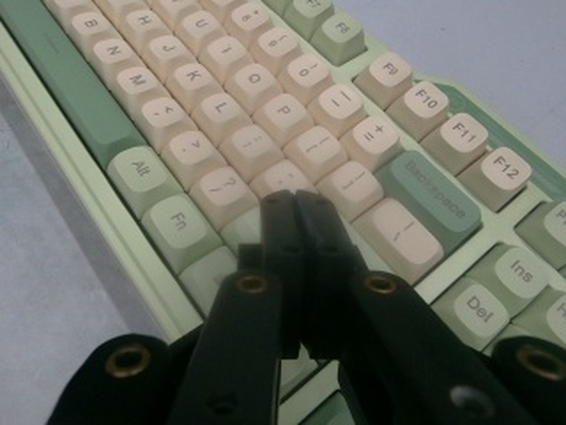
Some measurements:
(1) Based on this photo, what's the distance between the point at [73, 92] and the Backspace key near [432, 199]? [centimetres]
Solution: 13.3 centimetres
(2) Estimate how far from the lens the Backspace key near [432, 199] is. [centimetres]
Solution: Approximately 13.1 centimetres.
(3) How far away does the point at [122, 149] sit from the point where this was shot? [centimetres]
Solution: It's 13.1 centimetres away.
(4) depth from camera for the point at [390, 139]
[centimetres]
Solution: Roughly 14.0 centimetres from the viewpoint.
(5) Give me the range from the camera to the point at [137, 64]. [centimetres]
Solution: The point at [137, 64] sits about 14.8 centimetres away.
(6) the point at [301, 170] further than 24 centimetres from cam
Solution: No.
